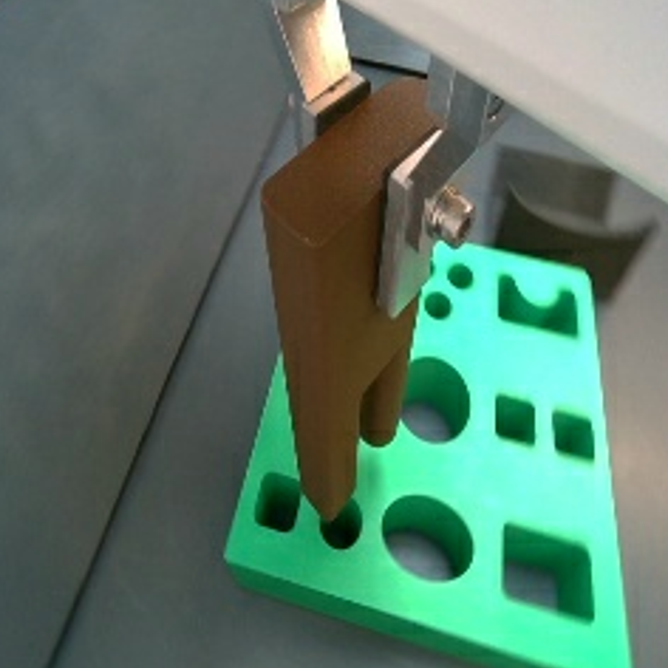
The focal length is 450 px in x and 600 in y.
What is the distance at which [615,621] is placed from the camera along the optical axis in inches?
9.69

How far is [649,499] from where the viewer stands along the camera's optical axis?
330 mm

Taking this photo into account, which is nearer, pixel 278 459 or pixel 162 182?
pixel 278 459

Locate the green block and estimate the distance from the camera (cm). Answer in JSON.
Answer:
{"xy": [488, 488], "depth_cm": 28.1}

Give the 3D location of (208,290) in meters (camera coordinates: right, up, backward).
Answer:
(-0.118, 0.031, -0.416)

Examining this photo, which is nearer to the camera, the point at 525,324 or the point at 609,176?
the point at 525,324

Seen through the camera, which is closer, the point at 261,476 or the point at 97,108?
the point at 261,476

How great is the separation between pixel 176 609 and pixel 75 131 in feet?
0.897

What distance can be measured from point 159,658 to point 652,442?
0.385 meters

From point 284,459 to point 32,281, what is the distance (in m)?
0.193

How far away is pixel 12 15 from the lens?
0.316m

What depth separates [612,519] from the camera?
27.2 centimetres

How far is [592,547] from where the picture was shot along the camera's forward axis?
10.41 inches

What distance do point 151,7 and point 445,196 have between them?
400 mm

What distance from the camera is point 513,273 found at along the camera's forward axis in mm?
364

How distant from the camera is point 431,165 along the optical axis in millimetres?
117

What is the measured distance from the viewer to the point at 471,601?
25.1cm

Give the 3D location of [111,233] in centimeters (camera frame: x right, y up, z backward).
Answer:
(-17.4, 5.9, -34.7)
